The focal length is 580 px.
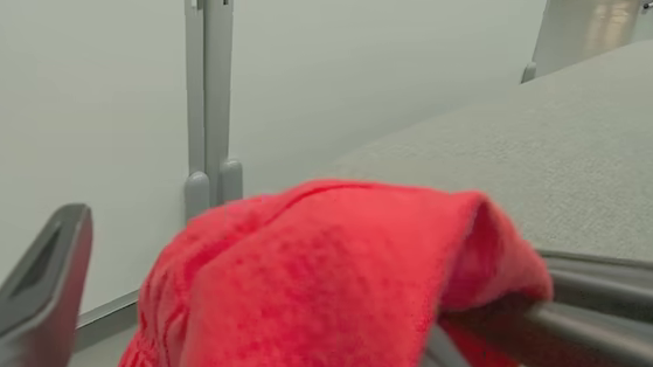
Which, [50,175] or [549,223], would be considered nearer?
[549,223]

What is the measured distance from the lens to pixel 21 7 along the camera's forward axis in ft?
1.714

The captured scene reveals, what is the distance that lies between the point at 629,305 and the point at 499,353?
0.098ft

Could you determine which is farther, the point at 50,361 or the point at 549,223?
the point at 549,223

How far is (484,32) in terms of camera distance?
4.156 feet

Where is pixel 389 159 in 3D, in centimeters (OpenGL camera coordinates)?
(6.1, 2.4, -60.9)

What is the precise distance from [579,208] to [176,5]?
0.470 m

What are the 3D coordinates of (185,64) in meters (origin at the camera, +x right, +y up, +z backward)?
(-0.176, 0.152, -0.711)

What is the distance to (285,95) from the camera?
880 mm

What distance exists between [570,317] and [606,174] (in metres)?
0.496

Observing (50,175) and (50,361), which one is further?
(50,175)

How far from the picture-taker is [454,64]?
1231 millimetres

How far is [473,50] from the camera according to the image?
126.7 cm

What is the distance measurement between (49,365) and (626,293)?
126 mm

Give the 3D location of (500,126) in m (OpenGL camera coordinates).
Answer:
(0.188, 0.063, -0.699)

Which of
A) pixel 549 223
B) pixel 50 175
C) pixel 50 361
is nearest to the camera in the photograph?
pixel 50 361

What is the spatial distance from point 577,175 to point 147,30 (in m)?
0.467

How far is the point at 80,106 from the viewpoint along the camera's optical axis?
2.006 ft

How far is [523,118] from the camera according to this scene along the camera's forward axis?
28.55 inches

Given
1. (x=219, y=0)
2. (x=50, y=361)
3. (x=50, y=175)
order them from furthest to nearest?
1. (x=219, y=0)
2. (x=50, y=175)
3. (x=50, y=361)

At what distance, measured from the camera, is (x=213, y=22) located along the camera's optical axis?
2.375 feet

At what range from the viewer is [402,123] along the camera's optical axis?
3.799 feet
